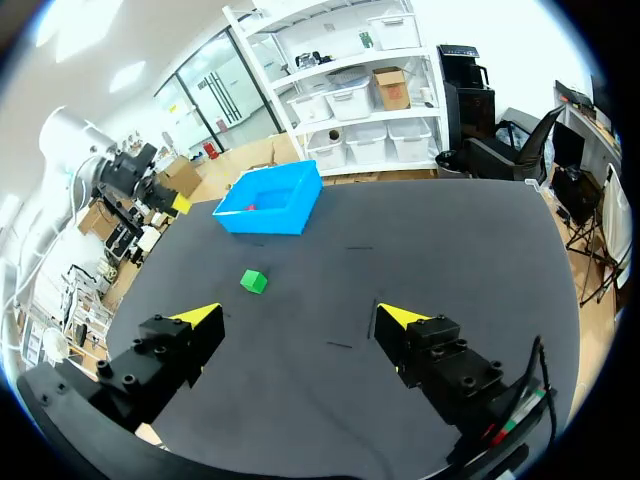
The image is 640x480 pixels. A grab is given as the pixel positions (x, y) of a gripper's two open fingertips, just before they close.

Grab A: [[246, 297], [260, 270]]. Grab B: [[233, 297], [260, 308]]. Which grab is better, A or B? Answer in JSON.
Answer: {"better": "A", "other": "misses"}

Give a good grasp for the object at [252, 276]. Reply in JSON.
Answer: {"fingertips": [[237, 290], [277, 276]]}

